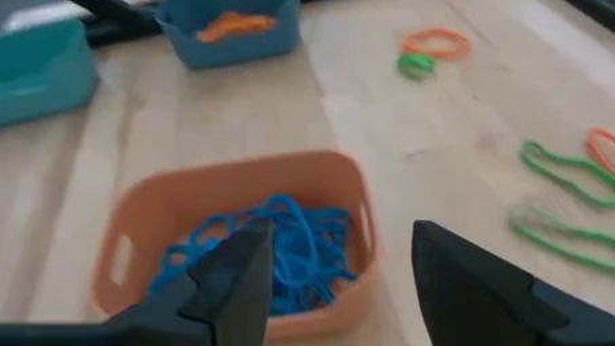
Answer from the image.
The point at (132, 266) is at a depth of 27.3 cm.
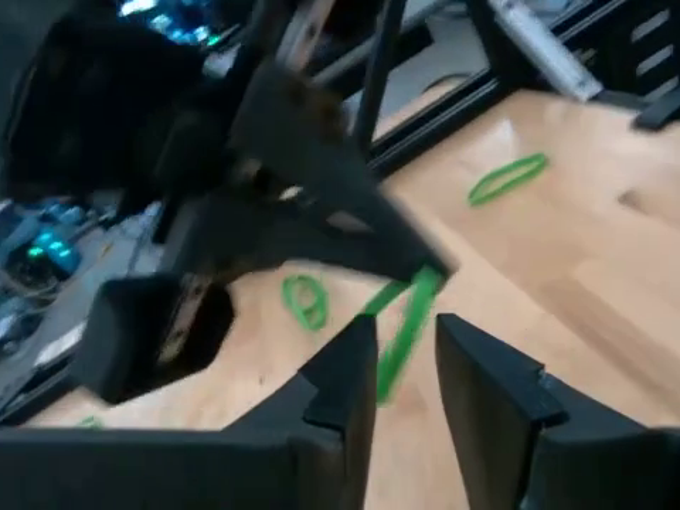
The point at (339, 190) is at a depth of 14.2 cm.
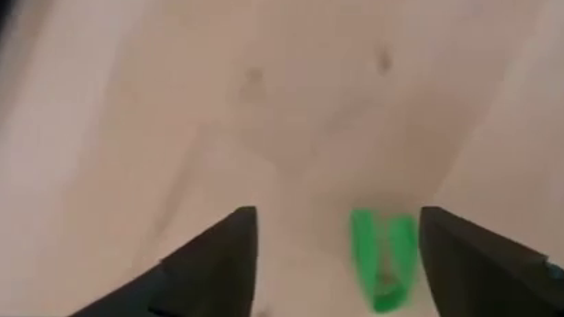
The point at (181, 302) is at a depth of 6.2 cm.
